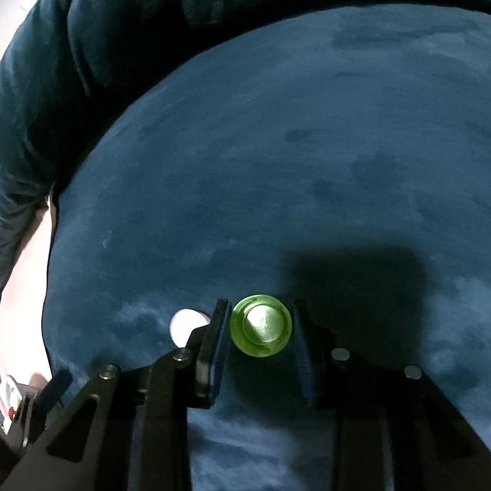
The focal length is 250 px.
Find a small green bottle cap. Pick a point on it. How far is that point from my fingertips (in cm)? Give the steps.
Where the fingertips would meet: pixel (260, 319), depth ≈ 12.9 cm
Small green bottle cap: pixel (261, 331), depth ≈ 11.6 cm
Forward = object depth - fingertip depth = 11.6 - 12.9 = -1.3 cm
Right of the fingertips ≈ 0.1 cm
Down from the fingertips ≈ 0.2 cm
Total distance = √(forward² + right² + down²) = √((-1.3)² + 0.1² + 0.2²) = 1.3 cm
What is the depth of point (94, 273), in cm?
24.5
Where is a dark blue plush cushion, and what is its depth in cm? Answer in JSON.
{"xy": [301, 156], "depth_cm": 18.3}
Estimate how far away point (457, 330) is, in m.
0.111
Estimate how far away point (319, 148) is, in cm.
17.8
